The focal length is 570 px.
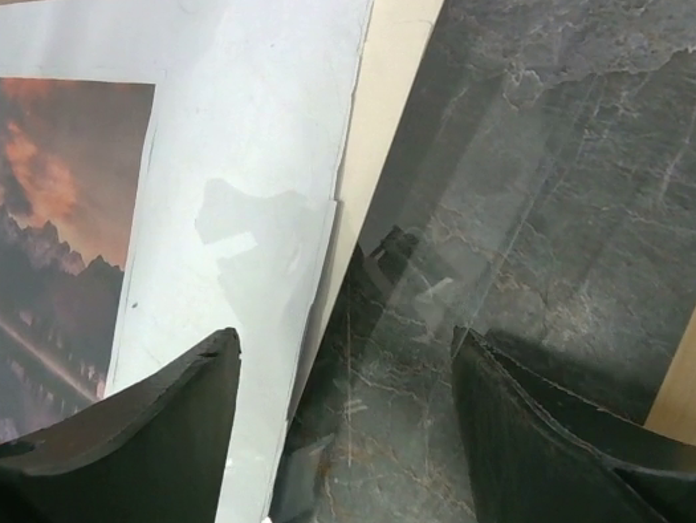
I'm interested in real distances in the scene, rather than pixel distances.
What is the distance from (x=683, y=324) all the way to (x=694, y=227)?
2.2 cm

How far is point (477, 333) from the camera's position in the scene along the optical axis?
14.8 centimetres

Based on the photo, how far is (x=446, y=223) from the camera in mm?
164

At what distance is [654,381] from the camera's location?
127 millimetres

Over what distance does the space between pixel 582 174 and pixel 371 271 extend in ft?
0.219

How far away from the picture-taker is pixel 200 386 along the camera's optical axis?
11.1 centimetres

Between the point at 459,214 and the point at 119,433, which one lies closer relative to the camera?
the point at 119,433

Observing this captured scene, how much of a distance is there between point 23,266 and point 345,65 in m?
0.224

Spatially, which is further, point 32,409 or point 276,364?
point 32,409

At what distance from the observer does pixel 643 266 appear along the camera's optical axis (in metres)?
0.131

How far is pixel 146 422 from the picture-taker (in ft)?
0.279

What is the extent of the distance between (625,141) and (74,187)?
0.755ft

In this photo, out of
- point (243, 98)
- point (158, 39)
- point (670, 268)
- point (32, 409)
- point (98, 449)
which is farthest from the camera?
point (32, 409)

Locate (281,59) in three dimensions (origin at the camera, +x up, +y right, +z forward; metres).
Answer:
(0.062, -0.021, 0.178)

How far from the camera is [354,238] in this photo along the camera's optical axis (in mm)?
158

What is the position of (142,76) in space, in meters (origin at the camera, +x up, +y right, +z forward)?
(0.074, -0.082, 0.230)

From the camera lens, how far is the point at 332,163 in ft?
0.533

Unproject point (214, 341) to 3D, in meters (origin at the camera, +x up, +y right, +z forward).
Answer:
(-0.018, -0.031, 0.131)

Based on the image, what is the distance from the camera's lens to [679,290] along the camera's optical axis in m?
0.126

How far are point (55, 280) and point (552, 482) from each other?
0.258 meters

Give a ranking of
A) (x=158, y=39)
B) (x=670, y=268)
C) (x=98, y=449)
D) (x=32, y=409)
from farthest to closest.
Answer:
(x=32, y=409)
(x=158, y=39)
(x=670, y=268)
(x=98, y=449)

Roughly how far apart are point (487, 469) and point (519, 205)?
2.80 inches
